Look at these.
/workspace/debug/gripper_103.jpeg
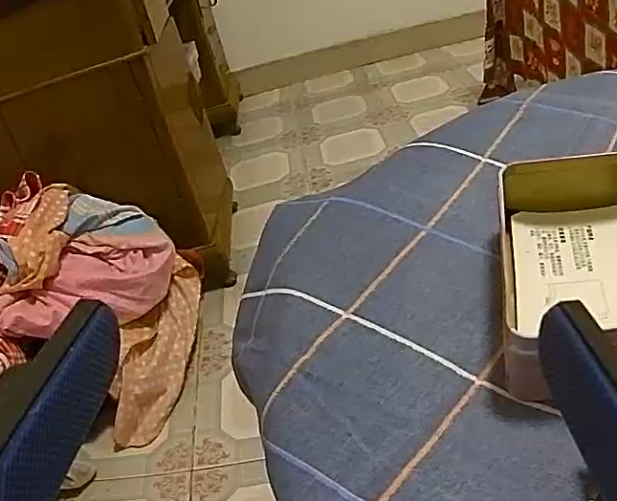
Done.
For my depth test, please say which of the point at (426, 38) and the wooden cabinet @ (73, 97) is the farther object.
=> Farther: the point at (426, 38)
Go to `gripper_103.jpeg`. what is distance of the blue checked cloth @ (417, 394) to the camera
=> About 29.5 centimetres.
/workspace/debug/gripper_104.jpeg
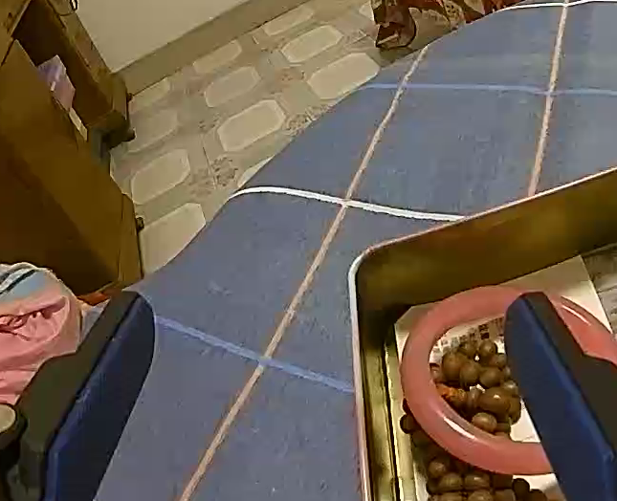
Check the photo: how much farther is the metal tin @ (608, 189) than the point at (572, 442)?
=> Something like 11.4 centimetres.
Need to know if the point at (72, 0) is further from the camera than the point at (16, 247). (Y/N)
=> Y.
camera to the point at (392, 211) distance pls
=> About 28.3 centimetres.
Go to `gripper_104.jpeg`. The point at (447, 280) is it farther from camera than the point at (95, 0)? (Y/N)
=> N.
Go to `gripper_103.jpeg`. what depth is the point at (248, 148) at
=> Depth: 199.2 centimetres.
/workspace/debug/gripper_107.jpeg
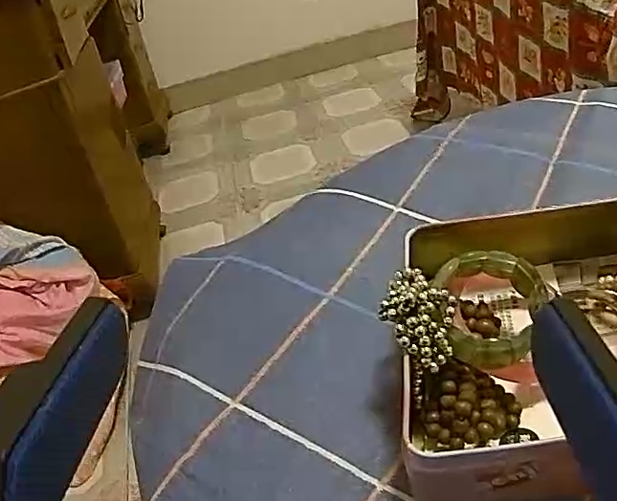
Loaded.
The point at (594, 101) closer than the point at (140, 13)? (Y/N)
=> Y.
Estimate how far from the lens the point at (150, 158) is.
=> It's 203.7 centimetres away.
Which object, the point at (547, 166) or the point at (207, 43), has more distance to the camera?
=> The more distant is the point at (207, 43).
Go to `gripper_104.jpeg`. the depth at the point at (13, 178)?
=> Approximately 97.6 centimetres.
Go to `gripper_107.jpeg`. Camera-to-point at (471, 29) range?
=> It's about 122.8 centimetres away.
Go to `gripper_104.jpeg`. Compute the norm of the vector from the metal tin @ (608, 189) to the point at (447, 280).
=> approx 7.1 centimetres
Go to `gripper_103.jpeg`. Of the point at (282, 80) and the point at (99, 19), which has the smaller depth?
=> The point at (99, 19), I think.
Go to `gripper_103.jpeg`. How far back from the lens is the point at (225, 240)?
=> The camera is 144.8 centimetres from the point at (225, 240).
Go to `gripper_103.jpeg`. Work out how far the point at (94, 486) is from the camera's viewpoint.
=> I'd estimate 100.0 centimetres.
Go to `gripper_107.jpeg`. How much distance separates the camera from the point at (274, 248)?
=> Looks like 40.8 centimetres.
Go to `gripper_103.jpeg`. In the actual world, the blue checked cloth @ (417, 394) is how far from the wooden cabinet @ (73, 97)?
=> Just about 105.6 centimetres.
